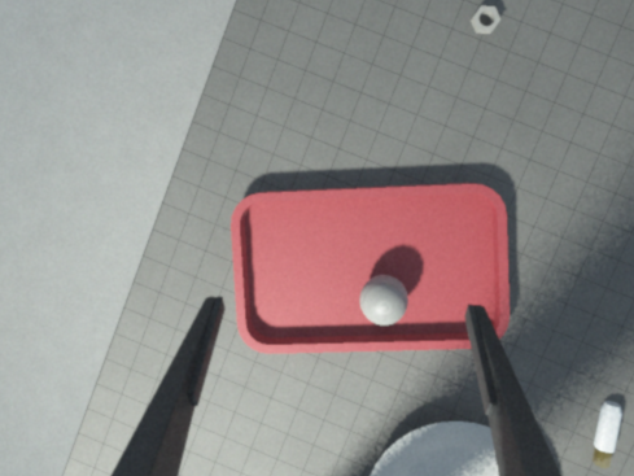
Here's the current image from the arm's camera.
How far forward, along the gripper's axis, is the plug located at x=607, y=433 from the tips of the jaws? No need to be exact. Approximately 0.10 m.
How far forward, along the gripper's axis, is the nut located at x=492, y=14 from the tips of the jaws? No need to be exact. Approximately 0.30 m.
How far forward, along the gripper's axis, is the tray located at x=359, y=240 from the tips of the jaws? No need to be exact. Approximately 0.20 m.
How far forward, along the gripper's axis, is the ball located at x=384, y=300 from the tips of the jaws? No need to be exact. Approximately 0.14 m.
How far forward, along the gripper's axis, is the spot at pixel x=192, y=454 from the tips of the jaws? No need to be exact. Approximately 0.09 m.
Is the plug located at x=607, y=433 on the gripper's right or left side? Right.
